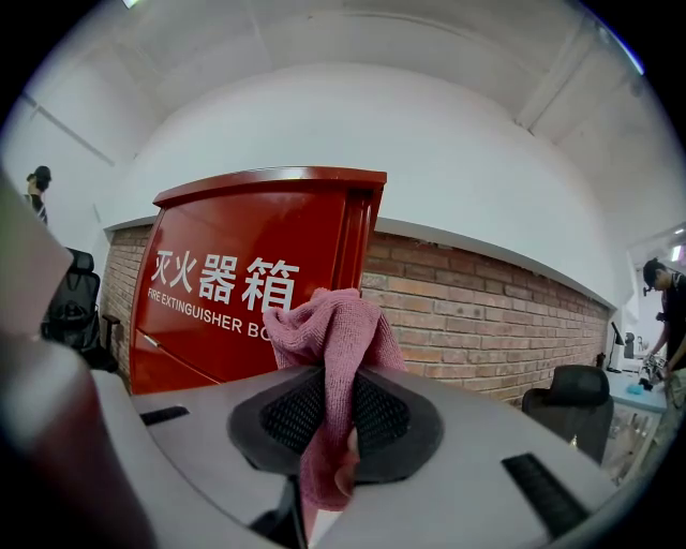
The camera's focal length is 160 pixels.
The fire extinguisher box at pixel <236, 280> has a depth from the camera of 12.8 centimetres.
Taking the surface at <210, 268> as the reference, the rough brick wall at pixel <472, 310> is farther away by 38.9 centimetres.
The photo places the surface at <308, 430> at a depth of 6.0 centimetres.
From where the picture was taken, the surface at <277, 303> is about 12.2 centimetres away.
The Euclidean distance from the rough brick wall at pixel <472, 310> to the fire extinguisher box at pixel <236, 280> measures 72.9 centimetres.
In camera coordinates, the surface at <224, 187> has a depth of 14.3 centimetres.
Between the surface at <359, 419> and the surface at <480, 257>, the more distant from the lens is the surface at <480, 257>.
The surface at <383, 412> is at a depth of 5.3 centimetres.
